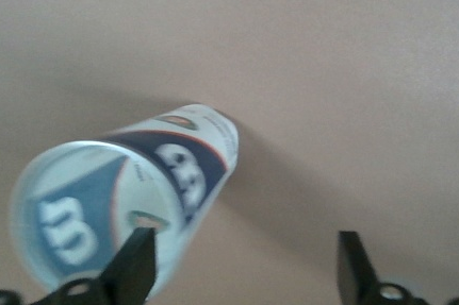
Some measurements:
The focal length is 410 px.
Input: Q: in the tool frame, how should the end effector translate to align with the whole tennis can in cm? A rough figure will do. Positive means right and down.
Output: (-5, -3)
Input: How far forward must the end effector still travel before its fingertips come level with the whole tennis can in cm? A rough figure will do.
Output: 4
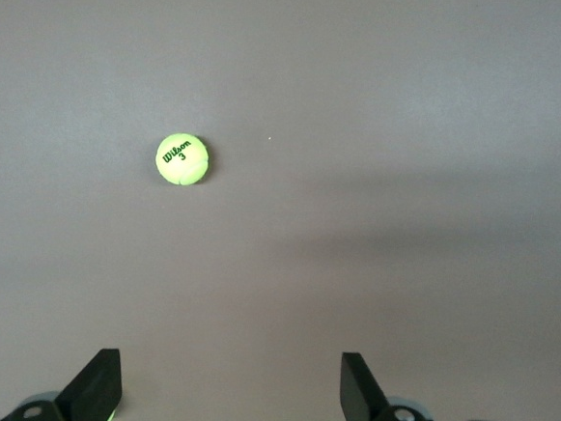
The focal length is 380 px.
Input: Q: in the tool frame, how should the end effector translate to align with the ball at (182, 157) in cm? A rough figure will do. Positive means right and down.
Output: (-8, -13)
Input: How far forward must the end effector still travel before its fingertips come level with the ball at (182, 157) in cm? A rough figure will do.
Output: 32
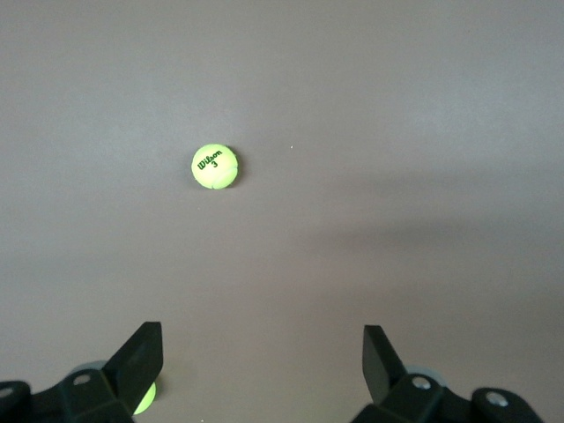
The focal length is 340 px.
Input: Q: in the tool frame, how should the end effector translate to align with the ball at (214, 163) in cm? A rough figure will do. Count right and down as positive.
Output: (-9, -11)
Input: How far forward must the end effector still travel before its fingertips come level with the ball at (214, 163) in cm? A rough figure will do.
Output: 34
